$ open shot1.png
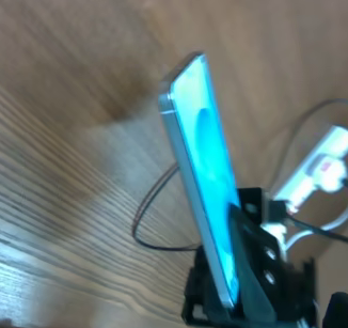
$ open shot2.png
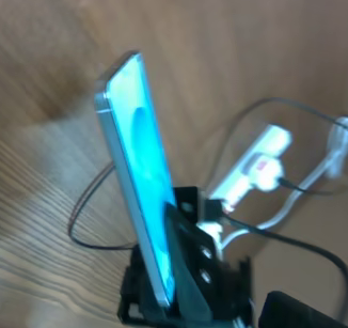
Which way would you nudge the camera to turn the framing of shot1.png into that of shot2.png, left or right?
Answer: Right.
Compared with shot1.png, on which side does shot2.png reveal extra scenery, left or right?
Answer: Right.
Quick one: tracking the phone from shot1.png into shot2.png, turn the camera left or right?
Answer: Left.
